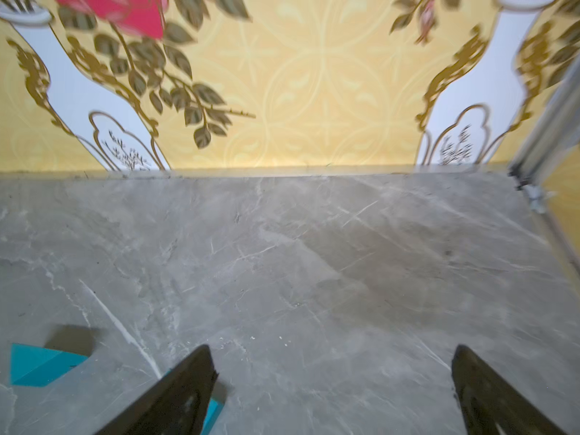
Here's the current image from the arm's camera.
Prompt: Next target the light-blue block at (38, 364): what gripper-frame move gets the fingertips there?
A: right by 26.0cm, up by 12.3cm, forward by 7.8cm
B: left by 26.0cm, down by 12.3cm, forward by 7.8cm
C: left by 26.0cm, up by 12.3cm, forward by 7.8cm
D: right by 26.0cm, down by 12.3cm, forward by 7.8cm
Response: B

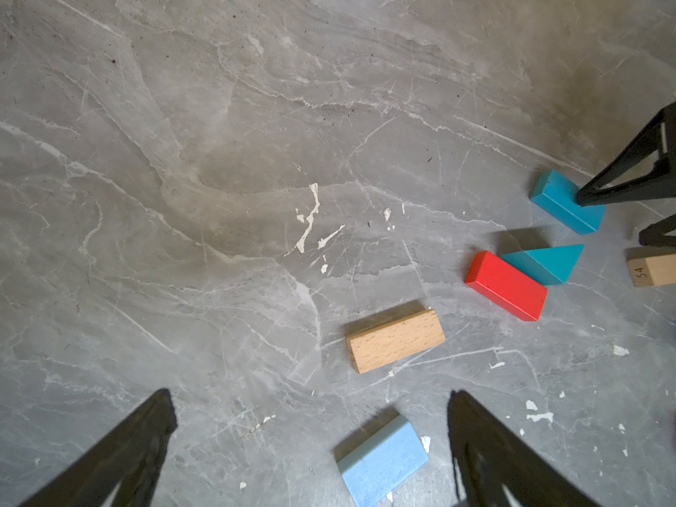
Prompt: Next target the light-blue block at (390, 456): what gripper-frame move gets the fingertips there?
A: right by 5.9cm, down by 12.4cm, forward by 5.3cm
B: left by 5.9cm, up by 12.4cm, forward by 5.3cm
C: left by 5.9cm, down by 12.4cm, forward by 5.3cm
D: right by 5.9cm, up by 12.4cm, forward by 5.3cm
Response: A

